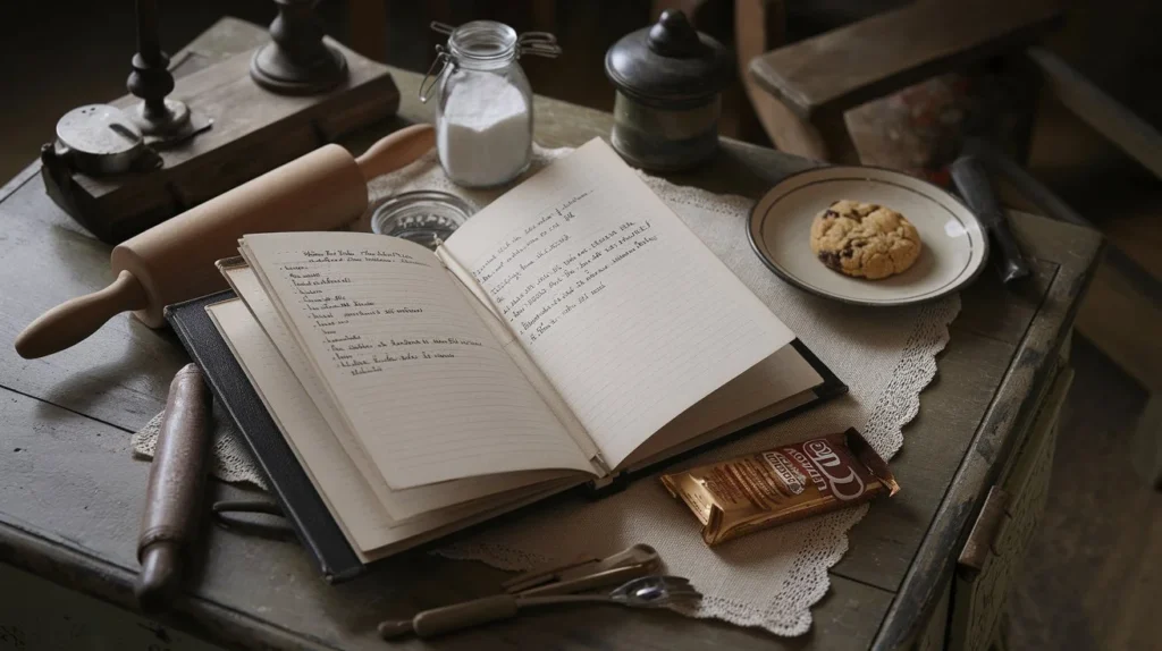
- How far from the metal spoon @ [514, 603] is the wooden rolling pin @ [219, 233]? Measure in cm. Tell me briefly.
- The distance separating the wooden rolling pin @ [219, 233] and the metal spoon @ [514, 603] is roughly 36.6cm.
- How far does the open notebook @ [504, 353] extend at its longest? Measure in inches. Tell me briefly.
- Taking its longest dimension, the open notebook @ [504, 353] measures about 14.6in.
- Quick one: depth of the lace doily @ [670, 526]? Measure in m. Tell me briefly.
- From where the picture was taken, the lace doily @ [670, 526] is about 1.058m away.
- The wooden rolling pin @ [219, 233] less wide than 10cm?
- yes
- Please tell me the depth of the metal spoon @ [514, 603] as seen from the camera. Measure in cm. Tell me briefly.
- The distance between the lens and the metal spoon @ [514, 603] is 99.6cm.
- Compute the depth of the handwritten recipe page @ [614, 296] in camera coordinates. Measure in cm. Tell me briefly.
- The handwritten recipe page @ [614, 296] has a depth from the camera of 115.6cm.
